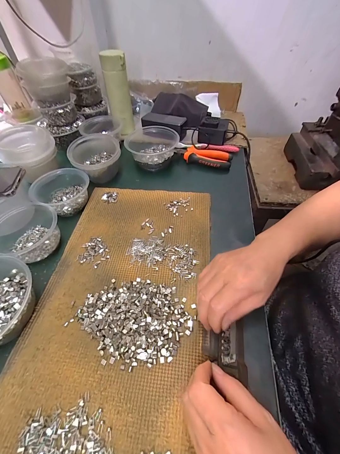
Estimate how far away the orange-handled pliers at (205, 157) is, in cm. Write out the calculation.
Opposite edges: (183, 152), (230, 162)
Real span across the view ≈ 12.9 cm
Apparent span = √((230 - 183)² + (162 - 152)²) = 48 px
Focal length ≈ 200 px
Distance from the camera = focal length · real span / apparent span = 200 · 12.9 / 48 = 53.8 cm
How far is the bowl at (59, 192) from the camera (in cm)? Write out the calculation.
Opposite edges: (28, 193), (88, 193)
Real span across the view ≈ 13.0 cm
Apparent span = 88 - 28 = 60 px
Distance from the camera = focal length · real span / apparent span = 200 · 13.0 / 60 = 43.3 cm
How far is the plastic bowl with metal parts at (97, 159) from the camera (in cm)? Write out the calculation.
Opposite edges: (66, 153), (121, 153)
Real span across the view ≈ 13.2 cm
Apparent span = 121 - 66 = 55 px
Distance from the camera = focal length · real span / apparent span = 200 · 13.2 / 55 = 48.0 cm
